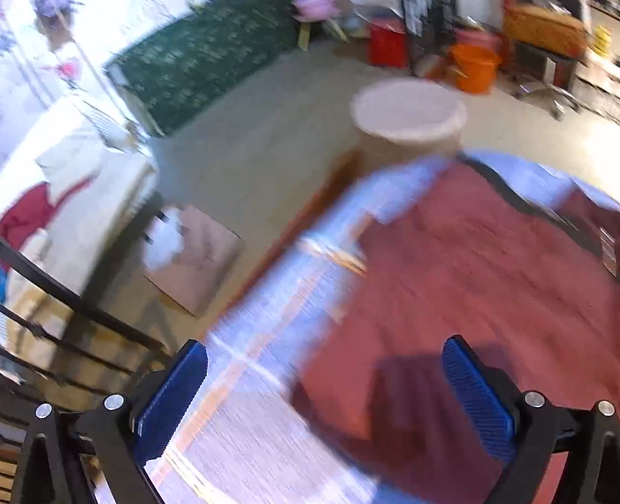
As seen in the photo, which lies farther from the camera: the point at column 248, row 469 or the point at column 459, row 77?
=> The point at column 459, row 77 is further away.
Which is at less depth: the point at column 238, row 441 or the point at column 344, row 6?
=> The point at column 238, row 441 is closer.
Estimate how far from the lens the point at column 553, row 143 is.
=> About 110.6 cm.
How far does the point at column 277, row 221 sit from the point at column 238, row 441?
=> Straight line: 90.9 cm.
